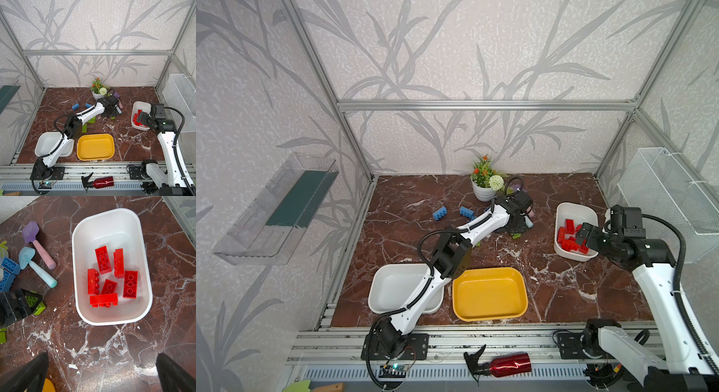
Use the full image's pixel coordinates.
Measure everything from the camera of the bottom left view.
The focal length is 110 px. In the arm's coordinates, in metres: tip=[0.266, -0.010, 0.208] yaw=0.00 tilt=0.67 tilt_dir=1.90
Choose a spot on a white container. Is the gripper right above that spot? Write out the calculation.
White container: pixel (110, 217)
Spot straight below the gripper: (118, 328)
Gap right in the picture ≈ -0.006 m
Gap up in the picture ≈ 0.253 m
Picture right, in the arm's axes = (cos(yaw), sin(yaw)) = (cos(0.00), sin(0.00)) = (1.000, 0.000)
Picture up, in the arm's axes = (-sin(yaw), cos(yaw)) = (0.000, 1.000)
Move = gap right × picture right + gap up × picture up = -0.006 × (1.000, 0.000) + 0.253 × (0.000, 1.000) = (-0.006, 0.253) m
Goal = tip + move = (0.266, -0.010) + (-0.006, 0.253) = (0.260, 0.243) m
Length of the move = √((-0.006)² + 0.253²) = 0.253 m
Lined up (within 0.02 m)? 0.253 ≥ 0.02, so no
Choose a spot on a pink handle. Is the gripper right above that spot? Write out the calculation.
Pink handle: pixel (37, 245)
Spot straight below the gripper: (118, 328)
Gap right in the picture ≈ -0.239 m
Gap up in the picture ≈ 0.231 m
Picture right, in the arm's axes = (cos(yaw), sin(yaw)) = (cos(0.00), sin(0.00)) = (1.000, 0.000)
Picture up, in the arm's axes = (-sin(yaw), cos(yaw)) = (0.000, 1.000)
Move = gap right × picture right + gap up × picture up = -0.239 × (1.000, 0.000) + 0.231 × (0.000, 1.000) = (-0.239, 0.231) m
Goal = tip + move = (0.266, -0.010) + (-0.239, 0.231) = (0.027, 0.221) m
Length of the move = √((-0.239)² + 0.231²) = 0.332 m
Lined up (within 0.02 m)? 0.332 ≥ 0.02, so no
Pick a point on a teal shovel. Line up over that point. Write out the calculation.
Teal shovel: pixel (36, 267)
Spot straight below the gripper: (118, 328)
Gap right in the picture ≈ -0.239 m
Gap up in the picture ≈ 0.166 m
Picture right, in the arm's axes = (cos(yaw), sin(yaw)) = (cos(0.00), sin(0.00)) = (1.000, 0.000)
Picture up, in the arm's axes = (-sin(yaw), cos(yaw)) = (0.000, 1.000)
Move = gap right × picture right + gap up × picture up = -0.239 × (1.000, 0.000) + 0.166 × (0.000, 1.000) = (-0.239, 0.166) m
Goal = tip + move = (0.266, -0.010) + (-0.239, 0.166) = (0.027, 0.156) m
Length of the move = √((-0.239)² + 0.166²) = 0.291 m
Lined up already (within 0.02 m)? 0.291 ≥ 0.02, so no
